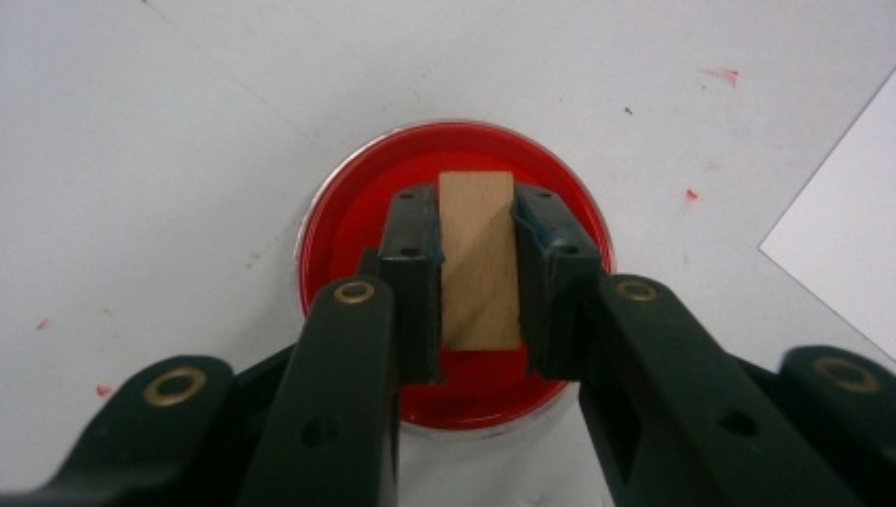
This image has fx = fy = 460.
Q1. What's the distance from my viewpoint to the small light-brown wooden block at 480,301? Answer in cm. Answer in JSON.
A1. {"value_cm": 7.9}

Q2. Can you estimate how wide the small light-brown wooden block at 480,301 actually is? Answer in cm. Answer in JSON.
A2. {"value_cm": 1.2}

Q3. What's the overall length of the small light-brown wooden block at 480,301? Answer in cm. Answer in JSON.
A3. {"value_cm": 3.1}

